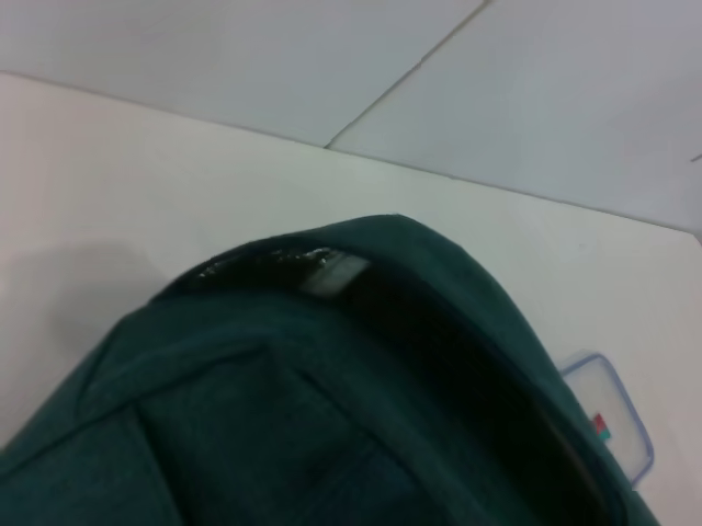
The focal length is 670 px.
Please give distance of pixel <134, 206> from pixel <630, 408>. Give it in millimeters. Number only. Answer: 465
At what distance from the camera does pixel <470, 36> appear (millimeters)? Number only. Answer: 397
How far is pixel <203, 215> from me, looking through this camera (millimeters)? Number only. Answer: 383
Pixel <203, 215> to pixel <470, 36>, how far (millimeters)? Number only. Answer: 188
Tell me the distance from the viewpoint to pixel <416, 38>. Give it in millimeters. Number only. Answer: 389
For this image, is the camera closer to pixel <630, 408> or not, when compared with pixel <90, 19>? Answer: No.
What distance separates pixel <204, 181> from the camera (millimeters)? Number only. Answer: 394
